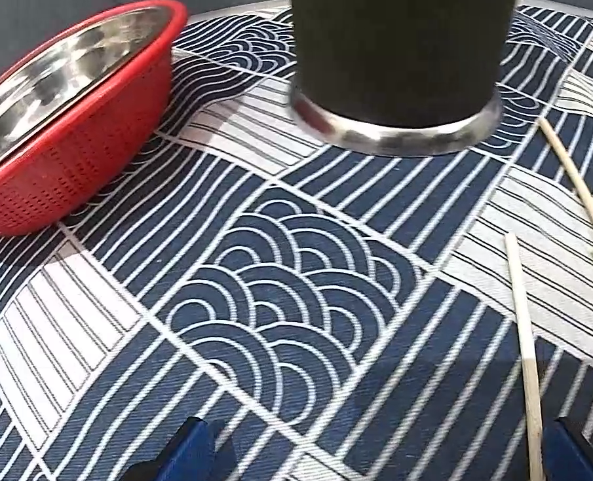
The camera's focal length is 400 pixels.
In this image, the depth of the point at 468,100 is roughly 16.8cm.
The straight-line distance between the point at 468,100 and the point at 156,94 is 14.6cm.
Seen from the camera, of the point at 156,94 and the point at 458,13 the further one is the point at 156,94.
